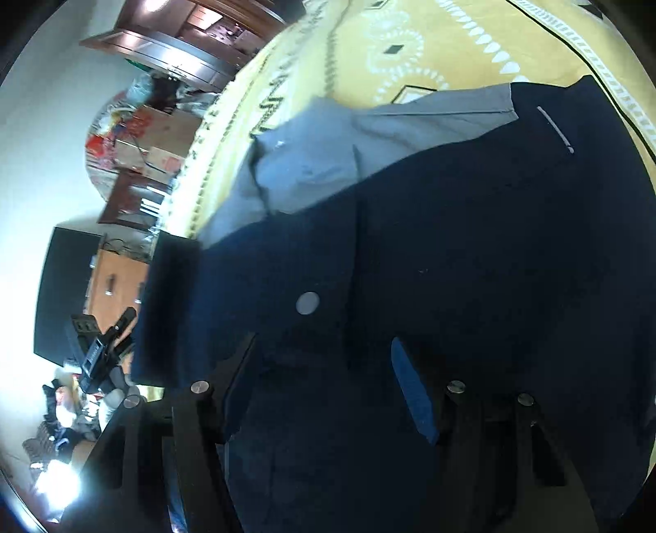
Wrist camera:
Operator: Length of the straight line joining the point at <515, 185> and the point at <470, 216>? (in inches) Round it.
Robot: Looks like 1 in.
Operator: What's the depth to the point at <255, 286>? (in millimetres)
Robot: Maybe 176 mm.
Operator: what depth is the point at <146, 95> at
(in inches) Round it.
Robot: Looks like 45 in.
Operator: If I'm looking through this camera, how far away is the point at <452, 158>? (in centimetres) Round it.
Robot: Around 11 cm.
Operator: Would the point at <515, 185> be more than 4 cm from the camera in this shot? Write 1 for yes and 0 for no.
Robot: 1
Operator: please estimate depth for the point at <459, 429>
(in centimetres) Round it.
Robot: The point at <459, 429> sits about 5 cm away.
